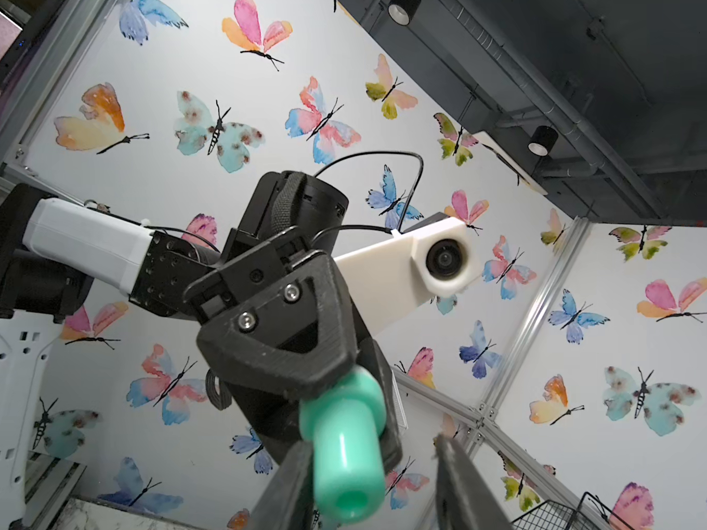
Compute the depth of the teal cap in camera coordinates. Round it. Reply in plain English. Close to 0.08 metres.
